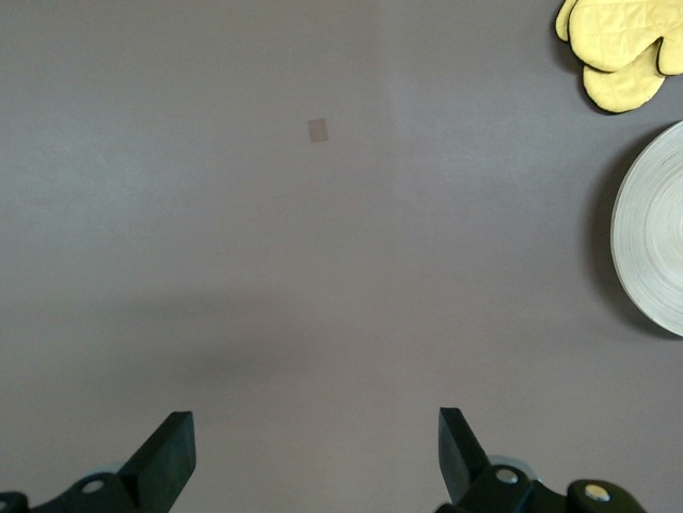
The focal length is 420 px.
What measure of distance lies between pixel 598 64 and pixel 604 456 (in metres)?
0.535

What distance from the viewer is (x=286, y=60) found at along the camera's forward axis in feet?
1.756

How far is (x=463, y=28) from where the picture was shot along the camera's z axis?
20.84 inches

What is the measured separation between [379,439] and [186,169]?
461 millimetres

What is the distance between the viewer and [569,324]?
570mm

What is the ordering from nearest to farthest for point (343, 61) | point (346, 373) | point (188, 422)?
point (188, 422) → point (343, 61) → point (346, 373)

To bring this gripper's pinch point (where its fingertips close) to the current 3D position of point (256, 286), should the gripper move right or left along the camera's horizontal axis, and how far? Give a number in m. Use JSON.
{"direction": "left", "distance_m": 0.110}

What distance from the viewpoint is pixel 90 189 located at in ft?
1.824

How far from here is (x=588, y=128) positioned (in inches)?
21.31

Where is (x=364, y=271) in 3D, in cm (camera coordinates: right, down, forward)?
(2.6, 1.5, 56.3)

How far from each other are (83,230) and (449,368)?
540mm

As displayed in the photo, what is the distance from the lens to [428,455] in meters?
0.593

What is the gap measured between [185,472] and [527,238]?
1.721ft

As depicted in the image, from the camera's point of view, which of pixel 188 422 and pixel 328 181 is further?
pixel 328 181

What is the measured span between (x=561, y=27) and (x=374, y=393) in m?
0.538

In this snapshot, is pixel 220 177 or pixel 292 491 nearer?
pixel 220 177

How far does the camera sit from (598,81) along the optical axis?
52.0 centimetres

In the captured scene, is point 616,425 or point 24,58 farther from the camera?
point 616,425

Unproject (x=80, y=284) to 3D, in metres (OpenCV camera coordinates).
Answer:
(-0.367, 0.033, 0.570)

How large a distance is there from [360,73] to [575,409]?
0.552 metres

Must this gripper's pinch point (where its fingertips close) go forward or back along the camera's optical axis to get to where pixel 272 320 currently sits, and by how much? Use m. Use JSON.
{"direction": "forward", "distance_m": 0.408}

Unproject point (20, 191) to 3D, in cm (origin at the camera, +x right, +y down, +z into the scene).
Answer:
(-44.0, -9.4, 55.7)

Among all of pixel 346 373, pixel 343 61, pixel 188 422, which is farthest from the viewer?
pixel 346 373

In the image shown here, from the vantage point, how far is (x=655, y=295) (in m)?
0.527

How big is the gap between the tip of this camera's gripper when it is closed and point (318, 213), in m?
0.411

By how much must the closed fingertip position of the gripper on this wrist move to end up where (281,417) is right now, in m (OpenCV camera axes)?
(-0.081, 0.160, 0.424)

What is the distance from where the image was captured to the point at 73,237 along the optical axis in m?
0.563
